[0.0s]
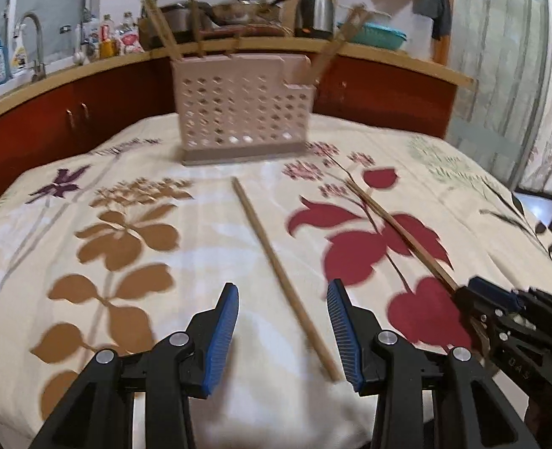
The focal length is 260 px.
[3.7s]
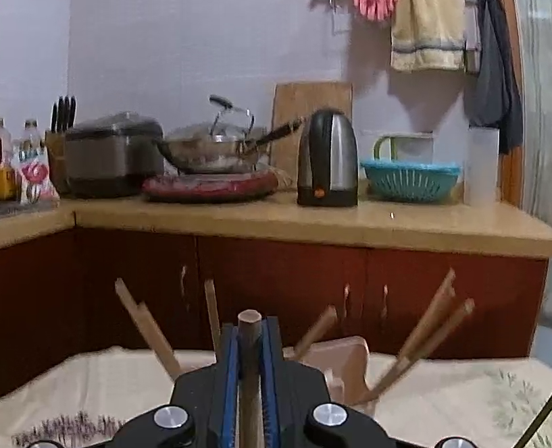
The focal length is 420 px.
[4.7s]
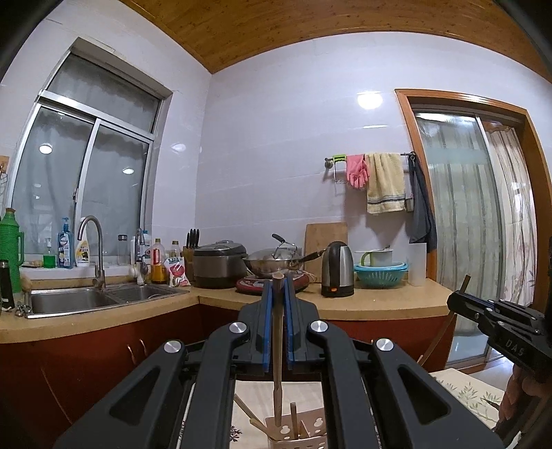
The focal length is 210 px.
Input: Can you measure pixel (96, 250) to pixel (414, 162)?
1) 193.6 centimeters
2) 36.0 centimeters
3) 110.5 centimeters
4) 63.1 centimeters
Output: 1
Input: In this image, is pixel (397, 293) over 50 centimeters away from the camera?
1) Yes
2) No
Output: 1
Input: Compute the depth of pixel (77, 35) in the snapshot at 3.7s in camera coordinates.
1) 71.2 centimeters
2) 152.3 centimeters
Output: 2
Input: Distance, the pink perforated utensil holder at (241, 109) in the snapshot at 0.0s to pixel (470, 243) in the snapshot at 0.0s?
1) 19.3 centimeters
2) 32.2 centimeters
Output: 2
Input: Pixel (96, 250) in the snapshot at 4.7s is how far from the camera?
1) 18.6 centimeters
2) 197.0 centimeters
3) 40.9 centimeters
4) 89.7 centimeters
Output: 4
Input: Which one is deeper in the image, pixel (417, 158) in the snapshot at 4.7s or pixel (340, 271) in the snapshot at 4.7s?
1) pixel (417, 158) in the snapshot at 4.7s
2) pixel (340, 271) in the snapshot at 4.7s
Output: 1
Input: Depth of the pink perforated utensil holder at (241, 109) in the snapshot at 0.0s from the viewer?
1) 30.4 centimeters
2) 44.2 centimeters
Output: 1
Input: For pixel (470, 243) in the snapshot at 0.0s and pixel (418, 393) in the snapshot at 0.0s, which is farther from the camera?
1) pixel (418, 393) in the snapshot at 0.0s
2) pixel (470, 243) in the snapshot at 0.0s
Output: 2
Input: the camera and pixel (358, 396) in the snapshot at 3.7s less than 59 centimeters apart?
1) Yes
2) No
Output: 1
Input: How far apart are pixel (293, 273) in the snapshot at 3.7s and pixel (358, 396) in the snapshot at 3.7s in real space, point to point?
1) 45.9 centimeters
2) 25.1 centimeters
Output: 1
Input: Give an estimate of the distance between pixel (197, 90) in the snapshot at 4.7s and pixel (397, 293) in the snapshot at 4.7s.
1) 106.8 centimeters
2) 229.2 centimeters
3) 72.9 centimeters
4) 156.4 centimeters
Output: 2
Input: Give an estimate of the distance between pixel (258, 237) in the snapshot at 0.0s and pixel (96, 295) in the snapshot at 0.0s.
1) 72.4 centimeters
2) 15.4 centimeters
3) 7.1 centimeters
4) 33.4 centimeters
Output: 2
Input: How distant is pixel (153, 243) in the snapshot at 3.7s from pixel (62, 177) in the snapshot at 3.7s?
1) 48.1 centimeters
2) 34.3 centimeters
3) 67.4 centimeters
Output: 1
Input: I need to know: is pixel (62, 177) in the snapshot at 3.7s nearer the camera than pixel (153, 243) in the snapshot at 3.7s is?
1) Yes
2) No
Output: 2
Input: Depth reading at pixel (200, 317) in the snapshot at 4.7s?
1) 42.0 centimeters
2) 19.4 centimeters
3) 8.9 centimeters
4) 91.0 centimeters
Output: 4
